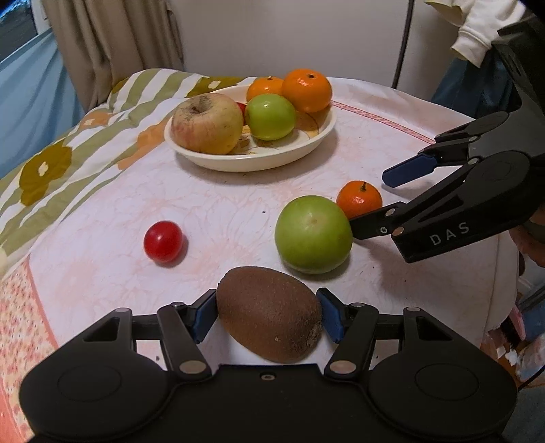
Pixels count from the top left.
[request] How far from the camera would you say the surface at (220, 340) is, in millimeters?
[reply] around 155 millimeters
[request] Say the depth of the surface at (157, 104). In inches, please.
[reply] around 28.8 inches
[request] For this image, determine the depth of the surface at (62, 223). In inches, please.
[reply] around 9.2 inches
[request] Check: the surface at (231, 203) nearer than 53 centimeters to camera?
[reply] yes
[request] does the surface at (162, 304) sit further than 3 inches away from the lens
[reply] yes
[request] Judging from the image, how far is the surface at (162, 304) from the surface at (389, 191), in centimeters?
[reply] around 22.8 centimeters
